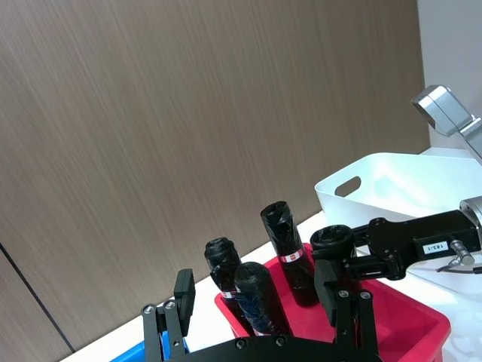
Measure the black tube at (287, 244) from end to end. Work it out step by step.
Actual size ≈ 16.2 cm
Endpoints: (271, 203), (312, 304)
Size in the image = √((312 - 271)² + (304 - 203)²) = 109 px
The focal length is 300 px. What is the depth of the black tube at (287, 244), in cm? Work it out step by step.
Depth = focal length × actual size / size in the image = 300 × 16.2 / 109 = 44.6 cm
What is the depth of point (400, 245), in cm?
28.4
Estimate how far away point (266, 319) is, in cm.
30.2
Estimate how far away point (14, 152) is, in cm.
42.9
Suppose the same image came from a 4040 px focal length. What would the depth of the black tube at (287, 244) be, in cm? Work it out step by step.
Depth = focal length × actual size / size in the image = 4040 × 16.2 / 109 = 600.4 cm
